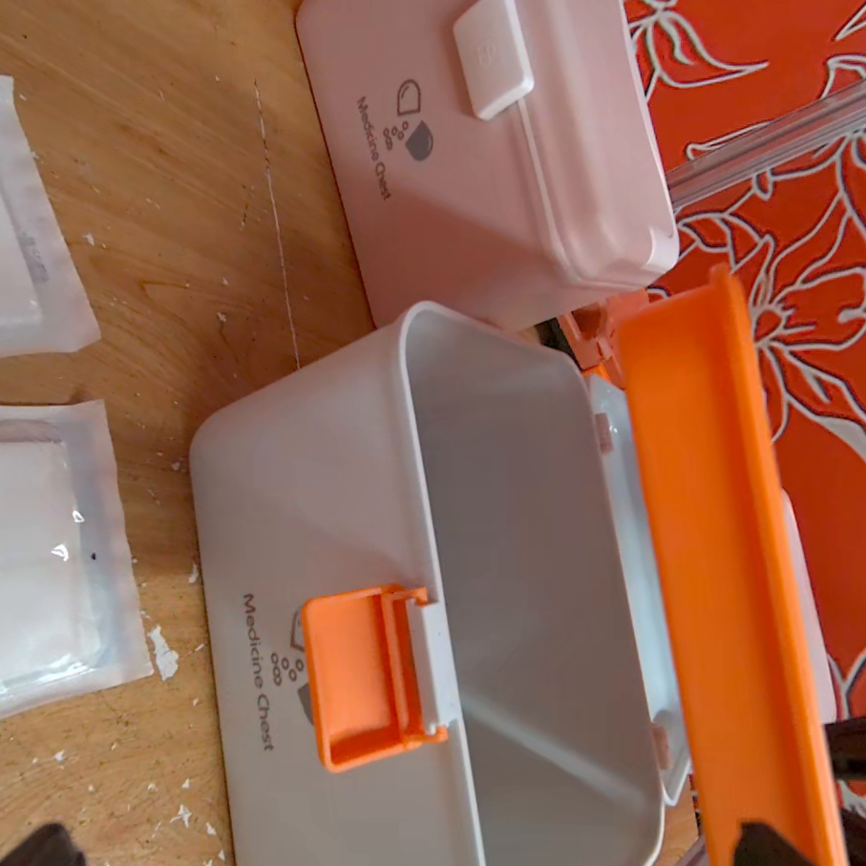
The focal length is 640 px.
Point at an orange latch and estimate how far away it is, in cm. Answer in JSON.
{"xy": [357, 626], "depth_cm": 18.8}
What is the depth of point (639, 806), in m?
0.293
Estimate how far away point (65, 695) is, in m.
0.219
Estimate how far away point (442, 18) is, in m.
0.330
